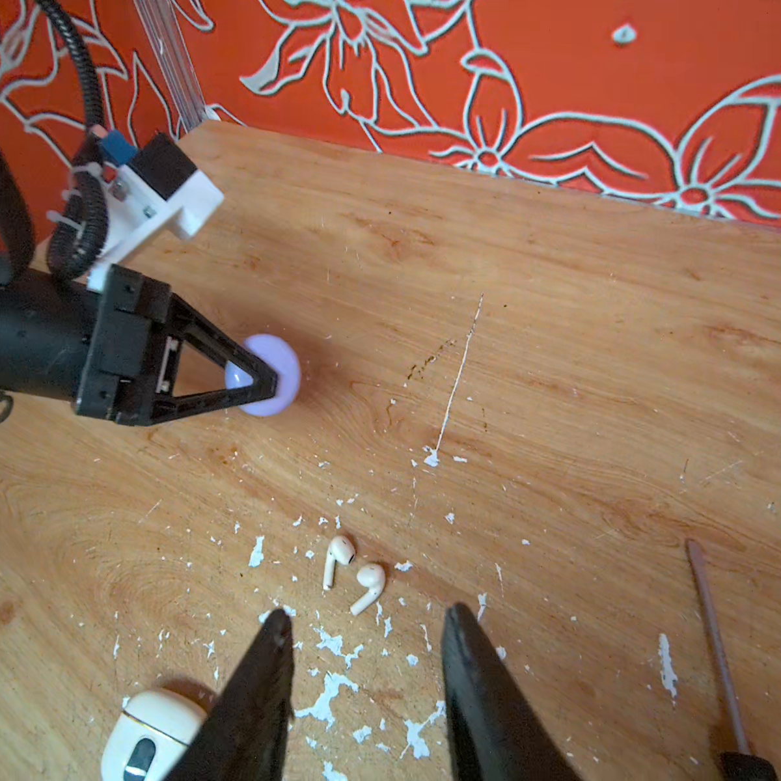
To be placed on the round lavender case seen at (278, 358), does the cream case seen at (156, 733) have to go down or up in the frame?
=> up
Which horizontal direction in the frame leads the cream case seen at (156, 733) to the screwdriver seen at (723, 662)?
=> right
Horizontal position check: is the cream case seen at (156, 733) right or left of the round lavender case seen at (278, 358) in the image?
=> left
Toward the screwdriver seen at (723, 662) in the image: is the round lavender case seen at (278, 358) moved up or down?
=> down
